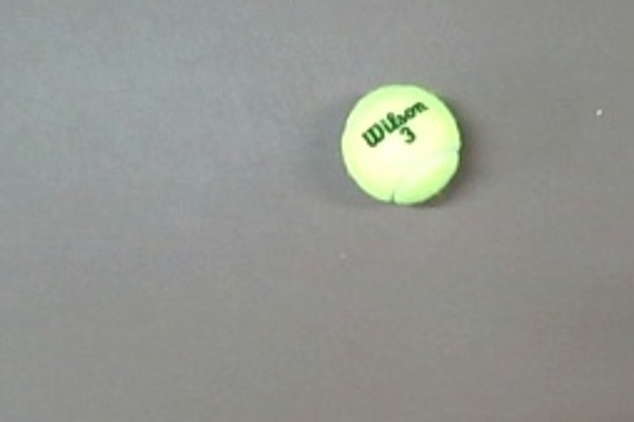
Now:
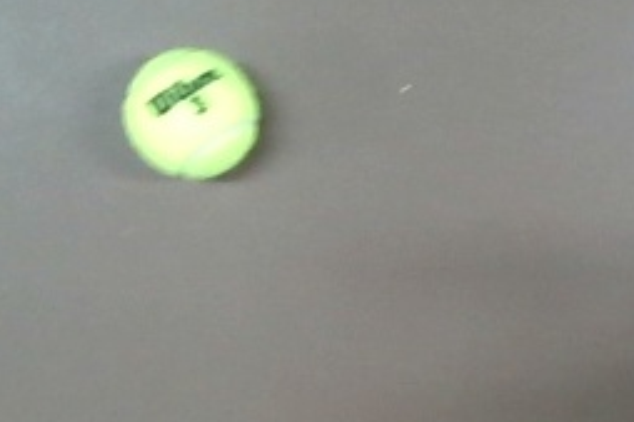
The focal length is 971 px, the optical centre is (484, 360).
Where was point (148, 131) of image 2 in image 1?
[362, 160]
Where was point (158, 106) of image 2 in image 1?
[371, 137]
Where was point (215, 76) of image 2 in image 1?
[422, 108]
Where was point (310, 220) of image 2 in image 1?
[509, 241]
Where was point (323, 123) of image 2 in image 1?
[521, 148]
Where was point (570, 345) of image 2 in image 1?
out of view
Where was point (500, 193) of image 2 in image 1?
out of view
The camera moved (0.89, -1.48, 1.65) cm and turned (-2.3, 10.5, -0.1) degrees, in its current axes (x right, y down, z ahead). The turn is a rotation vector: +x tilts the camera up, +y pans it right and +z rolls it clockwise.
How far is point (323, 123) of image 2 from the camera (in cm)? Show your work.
Match in image 1: (521, 148)
Lens distortion: small
With the camera's turn undone = (521, 148) rotated by (2.3, -10.5, 0.1) degrees = (342, 104)
Disparity in x = 342 − 323 = 19 px
Pixels from centre = 342 − 484 = -142 px
Depth = (focal length × move right − pixels from centre × move ahead) ÷ disparity = (971 × 0.89 − (-142) × 1.65) ÷ 19 = (864.19 − (-234.3)) ÷ 19 = 1098.49 ÷ 19 = 57.8 cm
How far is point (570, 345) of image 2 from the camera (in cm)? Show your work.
Match in image 1: out of view, so can't triangulate
Estimated depth ≈ 63.1 cm
